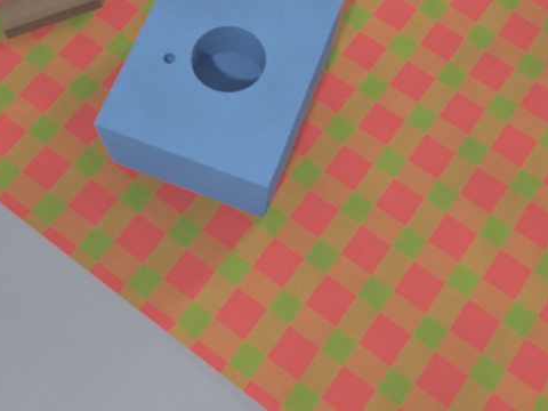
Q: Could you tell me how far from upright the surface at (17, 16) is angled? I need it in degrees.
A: about 90°
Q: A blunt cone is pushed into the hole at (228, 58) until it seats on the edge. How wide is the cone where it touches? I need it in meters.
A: about 0.04 meters
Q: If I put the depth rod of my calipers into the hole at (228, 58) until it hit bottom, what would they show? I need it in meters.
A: about 0.03 meters
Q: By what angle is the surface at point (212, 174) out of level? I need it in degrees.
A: about 90°
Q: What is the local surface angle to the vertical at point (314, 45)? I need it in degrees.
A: about 90°
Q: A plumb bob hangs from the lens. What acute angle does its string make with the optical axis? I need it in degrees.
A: about 18°
